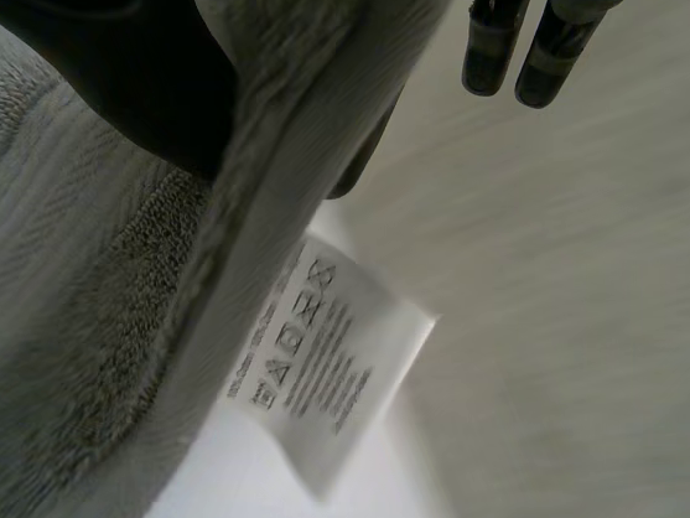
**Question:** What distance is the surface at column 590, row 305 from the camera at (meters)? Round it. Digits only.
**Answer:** 0.53

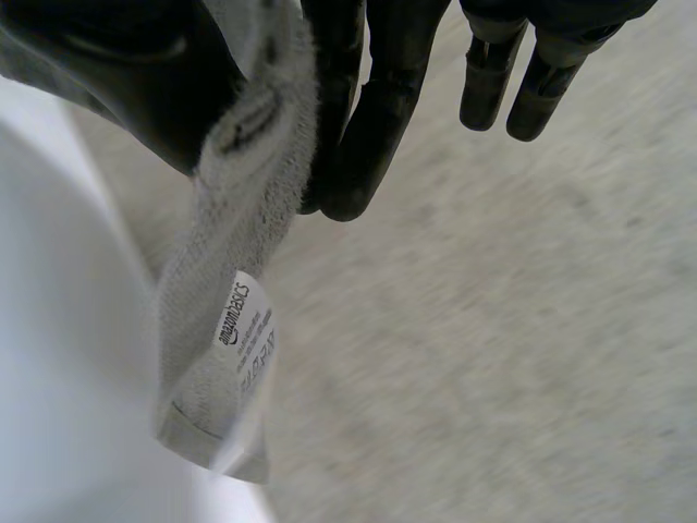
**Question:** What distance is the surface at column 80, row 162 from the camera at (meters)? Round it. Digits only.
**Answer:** 0.69

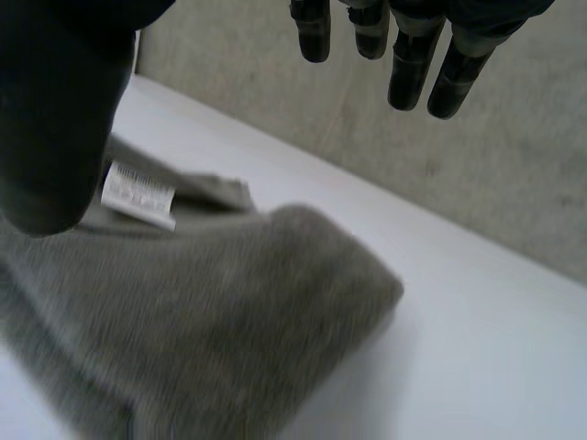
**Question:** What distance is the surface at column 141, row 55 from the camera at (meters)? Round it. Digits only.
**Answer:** 0.94

